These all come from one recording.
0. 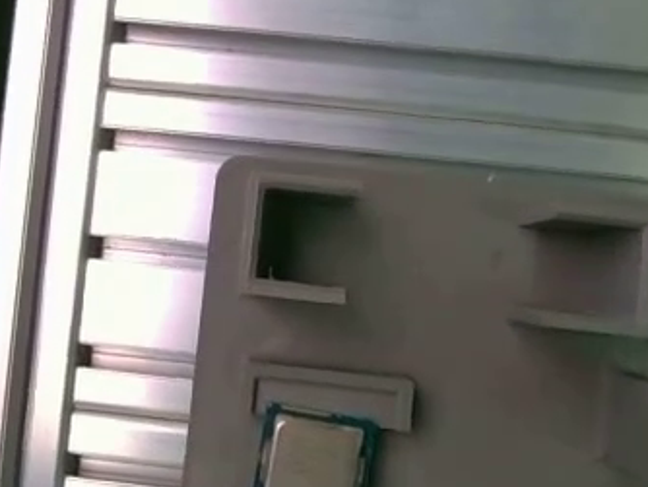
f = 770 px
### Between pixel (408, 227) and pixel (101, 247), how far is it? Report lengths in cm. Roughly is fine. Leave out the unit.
11

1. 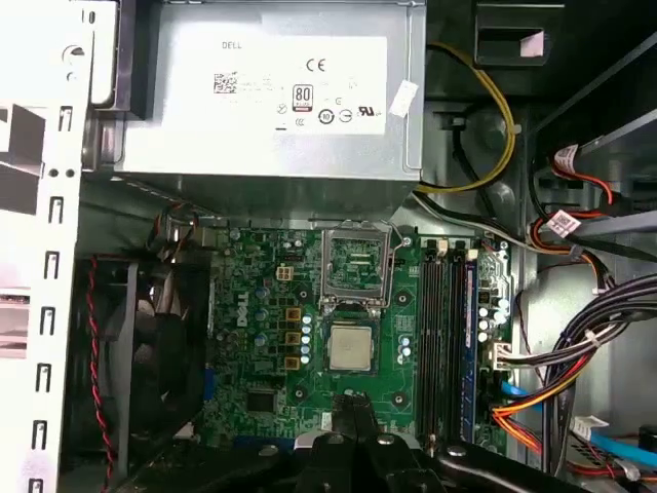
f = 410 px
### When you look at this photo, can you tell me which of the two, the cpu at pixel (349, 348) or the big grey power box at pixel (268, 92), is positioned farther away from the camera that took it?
cpu

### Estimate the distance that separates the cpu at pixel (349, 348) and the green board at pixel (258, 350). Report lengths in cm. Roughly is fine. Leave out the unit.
7

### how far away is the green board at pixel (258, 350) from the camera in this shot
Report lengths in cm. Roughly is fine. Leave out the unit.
31

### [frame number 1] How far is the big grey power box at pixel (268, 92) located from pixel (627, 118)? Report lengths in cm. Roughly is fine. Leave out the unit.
19

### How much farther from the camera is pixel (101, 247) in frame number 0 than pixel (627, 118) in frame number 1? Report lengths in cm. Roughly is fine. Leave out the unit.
7

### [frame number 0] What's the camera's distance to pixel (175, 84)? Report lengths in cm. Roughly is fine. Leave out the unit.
28

